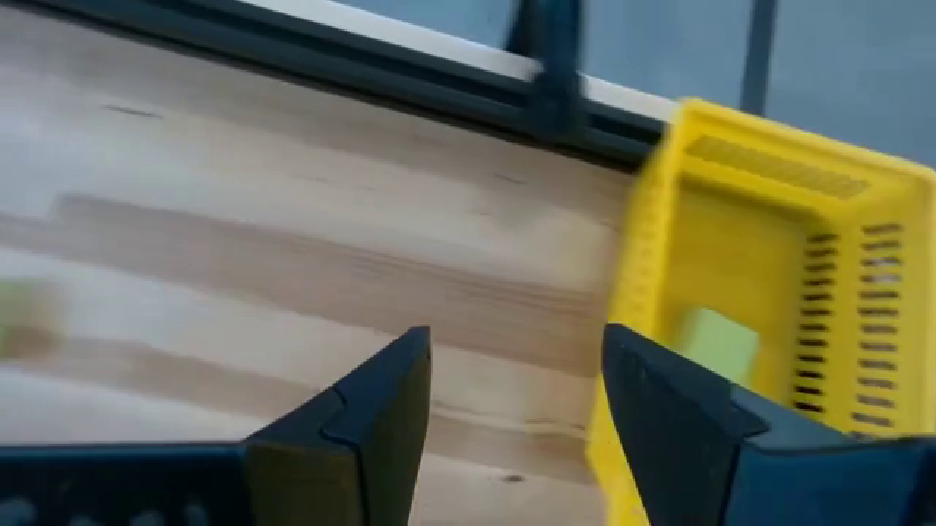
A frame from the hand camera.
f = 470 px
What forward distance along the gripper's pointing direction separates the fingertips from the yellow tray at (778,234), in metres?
0.122 m

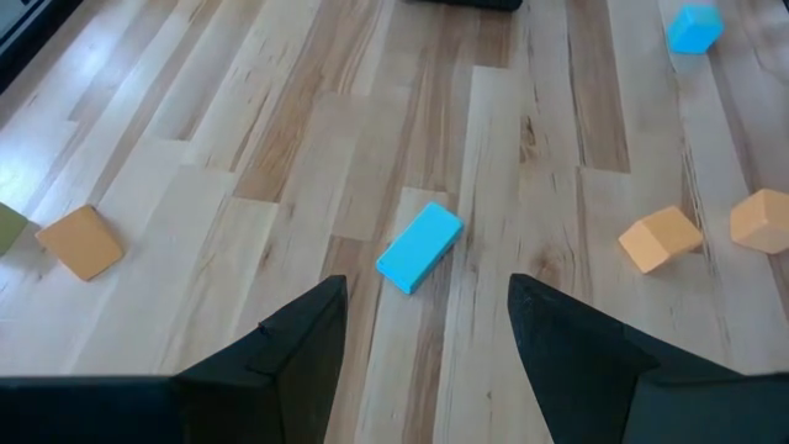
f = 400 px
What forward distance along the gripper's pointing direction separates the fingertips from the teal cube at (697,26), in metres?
0.301 m

